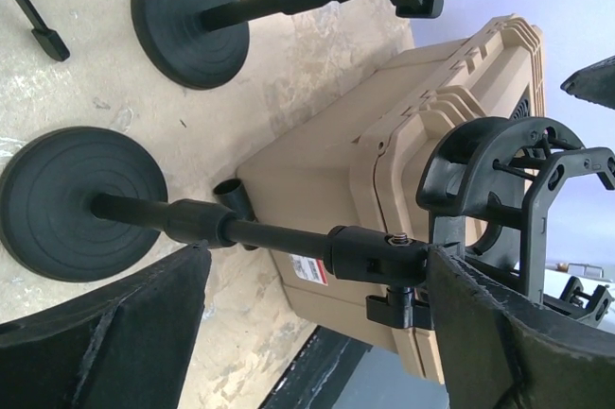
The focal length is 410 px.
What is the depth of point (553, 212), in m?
0.78
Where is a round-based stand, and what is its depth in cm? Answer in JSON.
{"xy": [83, 162], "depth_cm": 27.4}
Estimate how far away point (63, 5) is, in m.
0.27
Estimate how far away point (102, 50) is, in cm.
29.4
